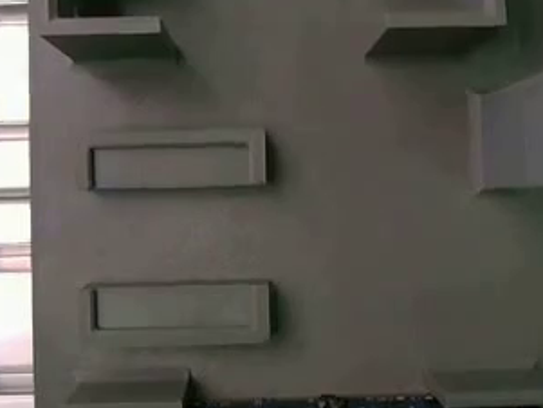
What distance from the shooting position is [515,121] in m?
0.20

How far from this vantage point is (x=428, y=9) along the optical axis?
22.7cm

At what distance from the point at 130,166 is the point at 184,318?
4.9 cm

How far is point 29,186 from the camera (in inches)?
9.17

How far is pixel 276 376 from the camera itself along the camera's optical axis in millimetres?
231

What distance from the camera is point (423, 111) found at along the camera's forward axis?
0.751ft

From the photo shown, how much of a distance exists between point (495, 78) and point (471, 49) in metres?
0.01

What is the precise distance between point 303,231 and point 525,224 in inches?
2.82

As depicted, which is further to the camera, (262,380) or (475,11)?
(262,380)

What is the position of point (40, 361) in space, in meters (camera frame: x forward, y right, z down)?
(0.228, -0.073, 0.050)

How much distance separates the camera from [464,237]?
23.1cm

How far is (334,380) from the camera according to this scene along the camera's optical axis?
23.1 cm

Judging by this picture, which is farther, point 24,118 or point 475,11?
point 24,118

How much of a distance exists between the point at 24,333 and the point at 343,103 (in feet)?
0.42

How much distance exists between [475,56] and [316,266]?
0.277 ft

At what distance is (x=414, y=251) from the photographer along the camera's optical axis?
0.23 meters

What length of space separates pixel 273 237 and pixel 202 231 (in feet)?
0.07

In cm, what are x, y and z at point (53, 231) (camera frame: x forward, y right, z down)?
(22.7, -6.9, 0.9)

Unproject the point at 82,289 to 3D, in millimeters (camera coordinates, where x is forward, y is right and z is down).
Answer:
(216, -57, 26)

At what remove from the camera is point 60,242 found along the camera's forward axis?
22.7 centimetres
